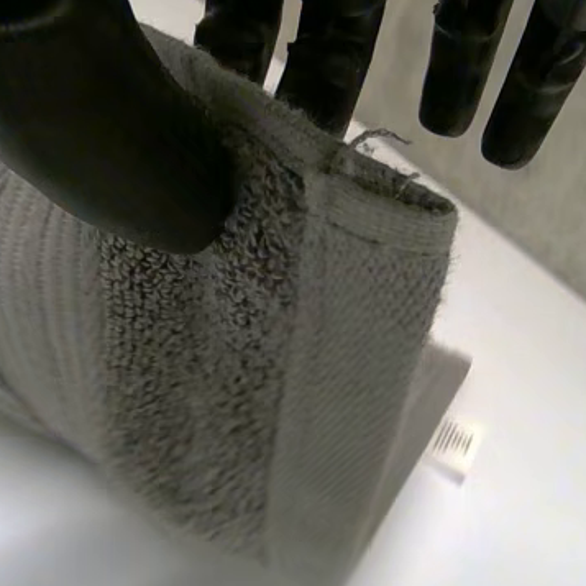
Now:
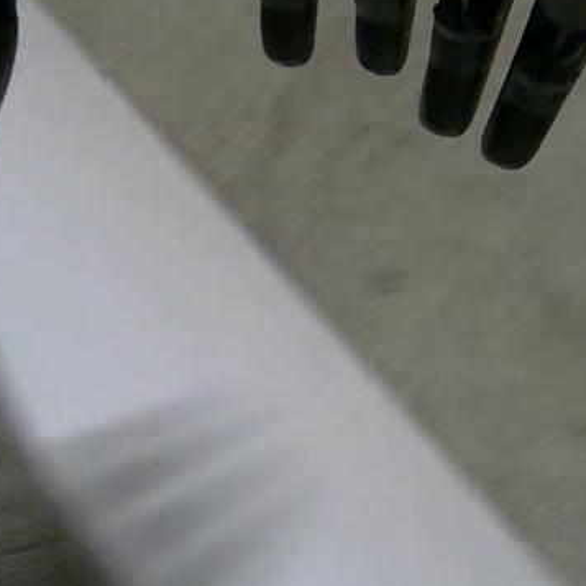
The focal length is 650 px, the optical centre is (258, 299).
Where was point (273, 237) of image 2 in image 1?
[411, 146]
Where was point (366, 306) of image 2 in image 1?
[507, 191]
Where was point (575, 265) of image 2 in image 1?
out of view
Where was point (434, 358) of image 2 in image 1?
[576, 227]
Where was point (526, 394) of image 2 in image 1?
out of view
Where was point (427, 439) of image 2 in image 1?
[579, 299]
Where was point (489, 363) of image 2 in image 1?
out of view
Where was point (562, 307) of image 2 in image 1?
out of view
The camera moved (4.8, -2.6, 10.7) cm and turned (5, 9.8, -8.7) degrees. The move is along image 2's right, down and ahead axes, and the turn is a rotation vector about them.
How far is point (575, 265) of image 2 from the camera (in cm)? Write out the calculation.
Same point in image 1: out of view, so can't triangulate
Depth by eye ≈ 51.1 cm
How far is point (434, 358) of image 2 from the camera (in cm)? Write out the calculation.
Same point in image 1: (576, 227)
Lens distortion: small
Without the rotation = (576, 227) rotated by (-5, -9.8, 8.7) degrees = (450, 324)
Disparity in y = 324 − 358 = -34 px
Pixels from centre = 324 − 299 = 25 px
Depth = (focal length × move down − pixels from centre × move ahead) / disparity = (650 × (-2.6) − 25 × 10.7) / (-34) = (-1690 − 267.5) / (-34) = -1957.5 / (-34) = 57.6 cm
